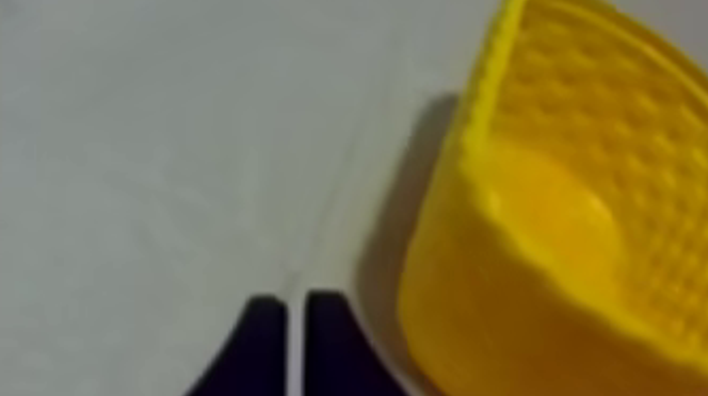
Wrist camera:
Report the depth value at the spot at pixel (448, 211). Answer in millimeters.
310 millimeters or so.
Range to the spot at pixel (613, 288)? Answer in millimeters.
Somewhere near 456 millimeters.
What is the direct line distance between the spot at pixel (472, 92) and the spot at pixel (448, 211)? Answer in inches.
2.1 inches
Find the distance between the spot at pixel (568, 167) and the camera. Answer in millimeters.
The depth is 493 millimeters.
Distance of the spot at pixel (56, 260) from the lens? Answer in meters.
It's roughly 0.326 meters from the lens.
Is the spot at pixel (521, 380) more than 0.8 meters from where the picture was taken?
no
